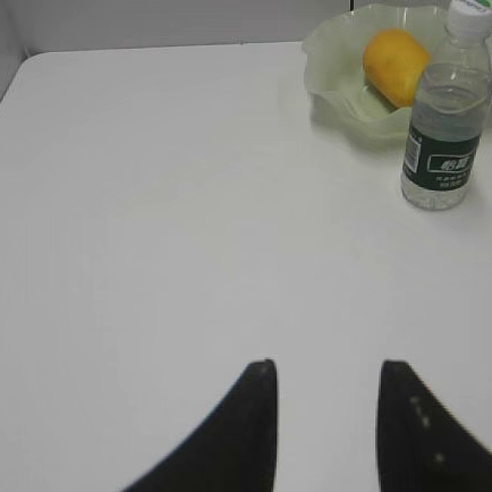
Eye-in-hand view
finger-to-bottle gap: 345 mm
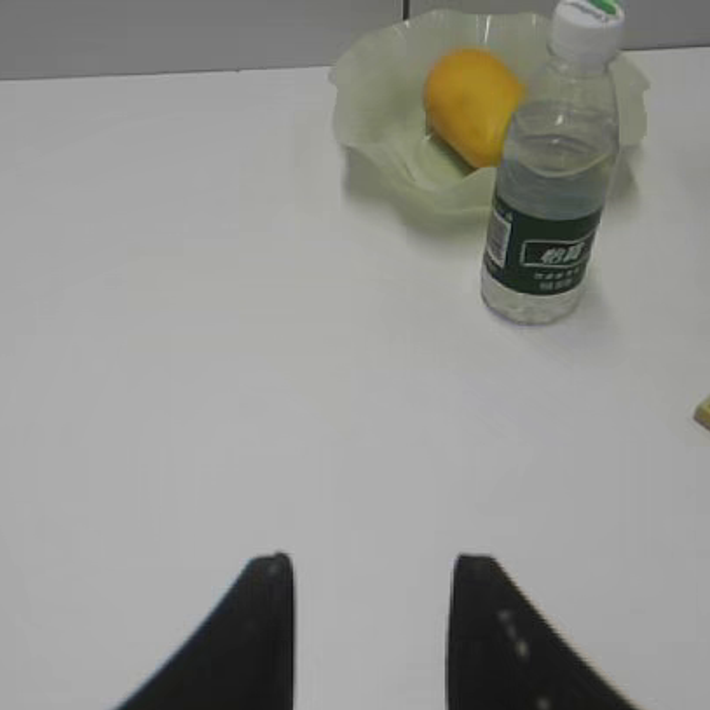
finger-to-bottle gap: 348 mm
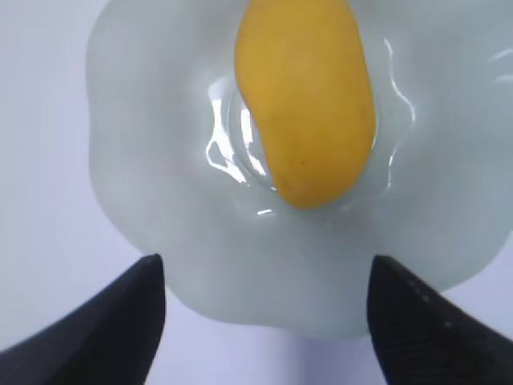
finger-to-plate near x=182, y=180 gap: 120 mm
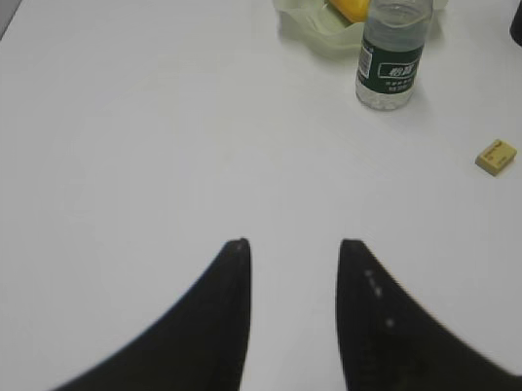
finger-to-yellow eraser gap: 374 mm
